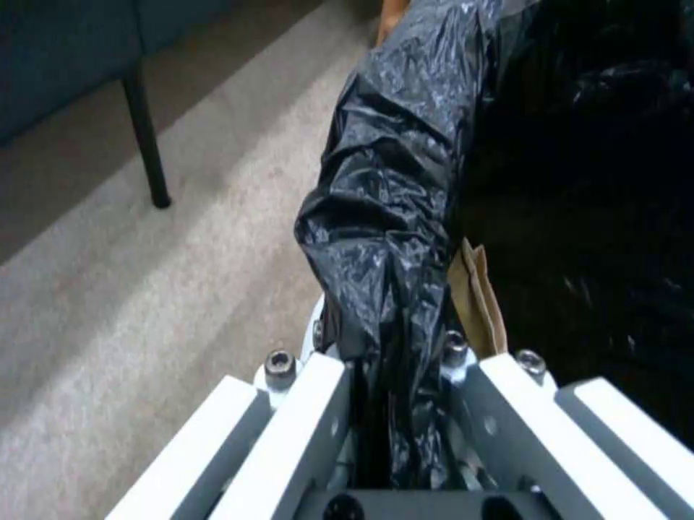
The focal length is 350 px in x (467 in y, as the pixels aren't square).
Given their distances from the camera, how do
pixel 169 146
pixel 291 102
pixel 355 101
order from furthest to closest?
pixel 291 102
pixel 169 146
pixel 355 101

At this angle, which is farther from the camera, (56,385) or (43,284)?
(43,284)

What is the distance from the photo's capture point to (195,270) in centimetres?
50.9

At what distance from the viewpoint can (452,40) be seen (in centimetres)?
13.6

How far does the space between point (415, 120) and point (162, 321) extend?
1.443 ft

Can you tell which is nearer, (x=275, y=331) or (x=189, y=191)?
(x=275, y=331)

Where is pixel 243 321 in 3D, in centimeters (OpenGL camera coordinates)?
(-13.8, -6.5, -47.9)

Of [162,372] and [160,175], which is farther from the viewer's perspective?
[160,175]

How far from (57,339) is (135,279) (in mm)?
99

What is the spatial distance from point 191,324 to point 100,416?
0.122 m

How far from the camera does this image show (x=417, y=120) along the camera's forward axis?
0.120 metres

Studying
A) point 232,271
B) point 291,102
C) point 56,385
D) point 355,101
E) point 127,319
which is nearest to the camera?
point 355,101

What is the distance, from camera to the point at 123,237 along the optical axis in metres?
0.517

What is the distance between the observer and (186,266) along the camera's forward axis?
0.510 metres

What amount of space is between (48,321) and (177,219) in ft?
0.625

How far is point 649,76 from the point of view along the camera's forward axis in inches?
6.45

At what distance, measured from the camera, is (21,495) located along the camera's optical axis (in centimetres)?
34.1

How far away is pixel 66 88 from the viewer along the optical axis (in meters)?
0.346

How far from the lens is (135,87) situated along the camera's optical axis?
0.451 meters

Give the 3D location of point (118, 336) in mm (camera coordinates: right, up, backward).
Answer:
(-284, -74, -439)

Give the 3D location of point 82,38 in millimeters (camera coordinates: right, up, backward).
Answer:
(-257, 160, -342)

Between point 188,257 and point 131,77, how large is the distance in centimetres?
19.1

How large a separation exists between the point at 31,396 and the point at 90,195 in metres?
0.252
